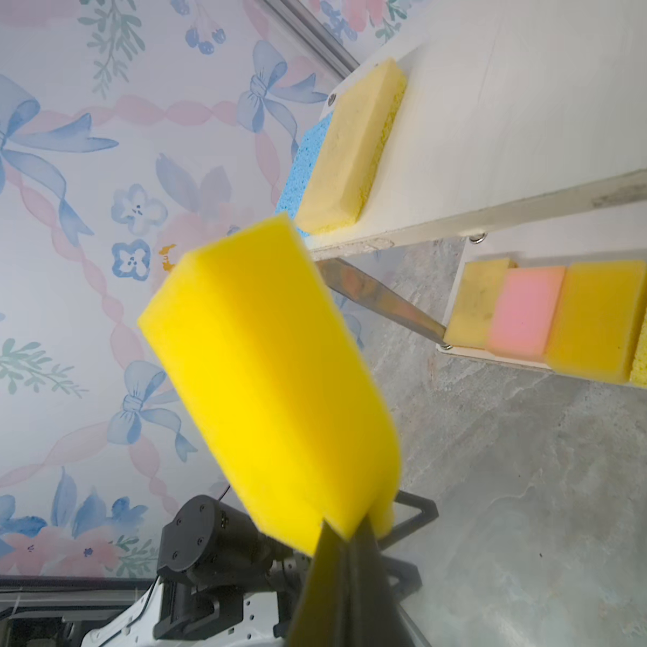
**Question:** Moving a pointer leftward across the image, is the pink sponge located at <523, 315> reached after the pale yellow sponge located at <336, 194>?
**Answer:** no

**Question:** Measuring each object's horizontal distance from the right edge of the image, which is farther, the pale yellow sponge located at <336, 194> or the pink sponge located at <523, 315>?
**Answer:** the pale yellow sponge

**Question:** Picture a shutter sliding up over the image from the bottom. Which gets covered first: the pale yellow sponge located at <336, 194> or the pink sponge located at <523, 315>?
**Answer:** the pink sponge

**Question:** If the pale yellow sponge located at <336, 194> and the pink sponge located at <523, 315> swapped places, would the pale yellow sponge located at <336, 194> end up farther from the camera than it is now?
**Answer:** yes

